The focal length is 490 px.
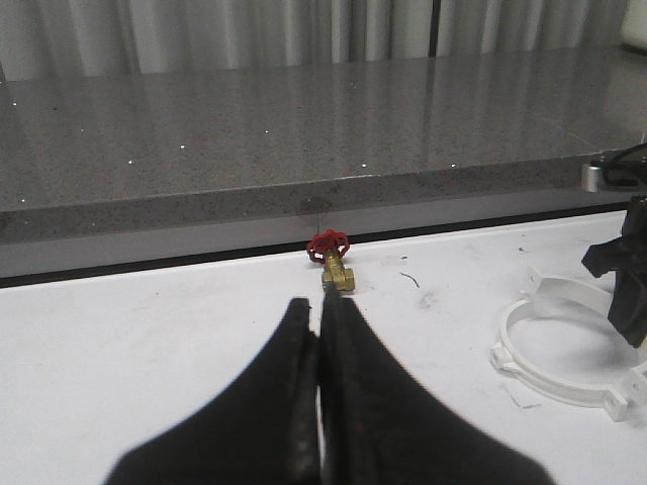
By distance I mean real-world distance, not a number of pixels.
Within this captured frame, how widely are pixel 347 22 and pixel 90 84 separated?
1.884 feet

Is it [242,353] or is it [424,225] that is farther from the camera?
[424,225]

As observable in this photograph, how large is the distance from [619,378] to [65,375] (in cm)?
49.4

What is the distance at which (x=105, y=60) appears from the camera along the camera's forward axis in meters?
1.07

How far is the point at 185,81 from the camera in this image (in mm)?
1029

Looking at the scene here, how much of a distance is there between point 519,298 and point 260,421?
0.52 meters

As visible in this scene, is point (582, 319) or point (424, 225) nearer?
point (582, 319)

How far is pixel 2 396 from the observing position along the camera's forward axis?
1.426ft

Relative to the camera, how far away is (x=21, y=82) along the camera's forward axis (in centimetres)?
104.0

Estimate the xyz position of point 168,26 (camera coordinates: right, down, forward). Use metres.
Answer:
(-0.334, -0.413, 1.068)

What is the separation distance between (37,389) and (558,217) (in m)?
0.65

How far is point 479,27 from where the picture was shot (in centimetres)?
121.2

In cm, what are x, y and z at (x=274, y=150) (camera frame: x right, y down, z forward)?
(-6.9, -9.6, 68.0)

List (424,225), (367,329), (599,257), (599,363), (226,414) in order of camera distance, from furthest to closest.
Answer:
(424,225) → (599,363) → (599,257) → (367,329) → (226,414)

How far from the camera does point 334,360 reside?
9.7 centimetres

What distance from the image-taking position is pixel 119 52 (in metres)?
1.08

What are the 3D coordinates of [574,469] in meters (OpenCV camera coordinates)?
(0.182, 0.182, 0.363)

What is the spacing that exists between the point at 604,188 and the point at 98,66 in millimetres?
1005

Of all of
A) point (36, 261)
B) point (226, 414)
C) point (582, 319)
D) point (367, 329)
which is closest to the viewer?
point (226, 414)

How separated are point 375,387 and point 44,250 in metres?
0.59

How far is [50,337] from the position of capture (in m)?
0.50

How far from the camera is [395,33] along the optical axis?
1.20 m

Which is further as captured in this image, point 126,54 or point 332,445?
point 126,54
